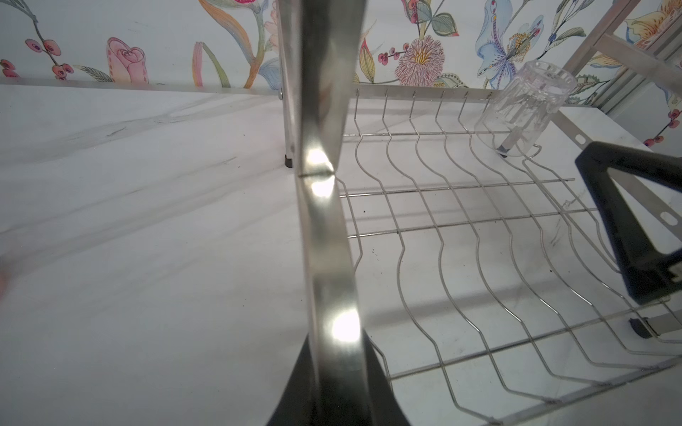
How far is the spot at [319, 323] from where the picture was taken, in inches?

approximately 2.5 inches

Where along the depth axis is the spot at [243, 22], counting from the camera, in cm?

approximately 33.1 centimeters

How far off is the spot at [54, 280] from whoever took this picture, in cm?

approximately 18.1 centimeters

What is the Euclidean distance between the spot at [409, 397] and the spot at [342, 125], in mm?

approximately 191 millimeters

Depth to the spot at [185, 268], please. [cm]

approximately 20.0 centimeters

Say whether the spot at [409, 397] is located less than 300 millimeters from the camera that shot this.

yes

